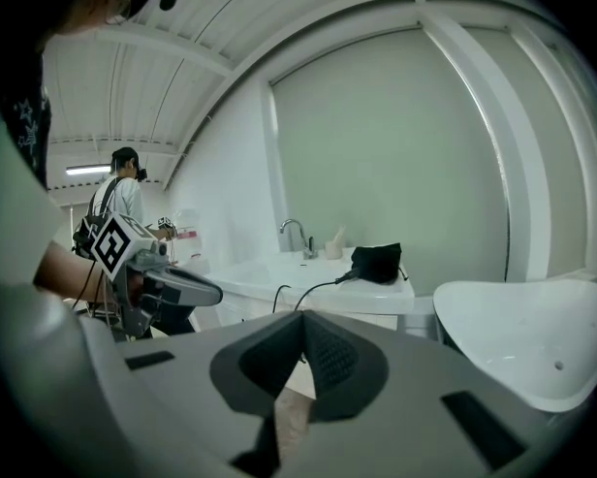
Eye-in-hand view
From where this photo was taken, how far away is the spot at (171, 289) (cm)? 13.1 cm
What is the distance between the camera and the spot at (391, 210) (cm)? 78.5 cm
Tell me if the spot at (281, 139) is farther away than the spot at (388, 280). yes
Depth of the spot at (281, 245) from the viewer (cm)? 108.1 cm
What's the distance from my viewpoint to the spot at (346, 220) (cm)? 93.5 cm
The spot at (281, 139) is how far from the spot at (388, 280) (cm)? 130.3 cm
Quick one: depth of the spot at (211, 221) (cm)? 165.2 cm
